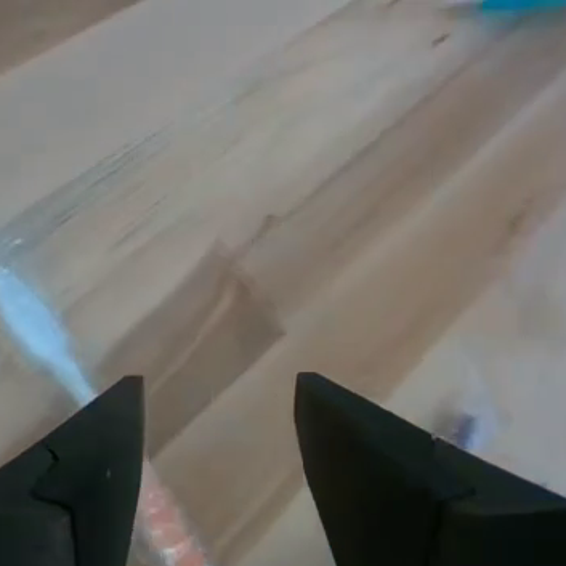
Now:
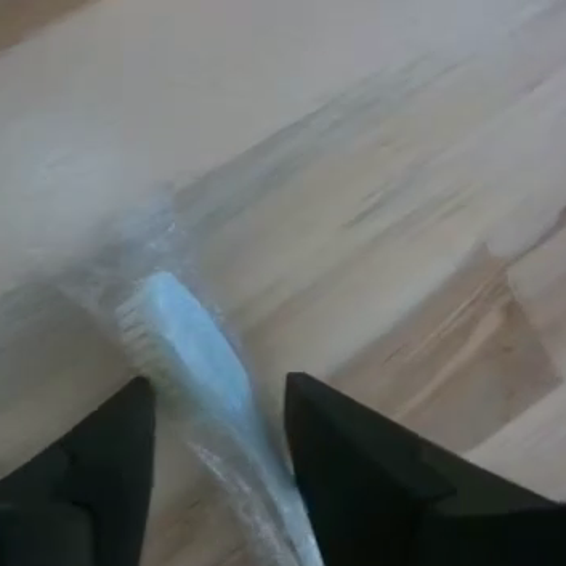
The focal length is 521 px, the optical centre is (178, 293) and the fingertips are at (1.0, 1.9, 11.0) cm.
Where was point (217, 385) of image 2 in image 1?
[47, 344]
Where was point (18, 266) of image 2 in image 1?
out of view
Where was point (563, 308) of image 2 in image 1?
[278, 284]
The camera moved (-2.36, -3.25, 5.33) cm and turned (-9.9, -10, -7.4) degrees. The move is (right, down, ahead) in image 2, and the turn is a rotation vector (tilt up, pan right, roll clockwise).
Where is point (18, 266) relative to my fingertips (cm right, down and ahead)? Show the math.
Same point in image 1: out of view, so can't triangulate
Estimated depth ≈ 10.8 cm
Right of the camera = (x - centre x) × depth / focal length = (18 - 178) × 10.8 / 521 = -3.3 cm
Down from the camera = (y - centre y) × depth / focal length = (266 - 293) × 10.8 / 521 = -0.6 cm
From the fingertips = (right, down, depth) - fingertips = (-3.3, -0.6, 10.8) - (1.0, 1.9, 11.0) = (-4.3, -2.5, -0.2) cm
Between the fingers? no
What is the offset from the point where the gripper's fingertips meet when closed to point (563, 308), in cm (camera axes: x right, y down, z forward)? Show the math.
Same point in image 1: (278, 284)
Lens distortion: small
Corrected for the turn = (278, 284) rotated by (9.9, 10, 7.4) degrees = (386, 210)
Disparity in x = 386 - 563 = -177 px
Pixels from centre = 386 - 178 = 208 px
Depth = (focal length × move right - pixels from centre × move ahead) / disparity = (521 × (-2.36) - 208 × 5.33) / (-177) = (-1229.56 - 1108.64) / (-177) = -2338.2 / (-177) = 13.2 cm
Right of the camera = (x - centre x) × depth / focal length = (563 - 178) × 13.2 / 521 = 9.8 cm
Down from the camera = (y - centre y) × depth / focal length = (308 - 293) × 13.2 / 521 = 0.4 cm
From the fingertips = (right, down, depth) - fingertips = (9.8, 0.4, 13.2) - (1.0, 1.9, 11.0) = (8.8, -1.5, 2.2) cm
Between the fingers? no
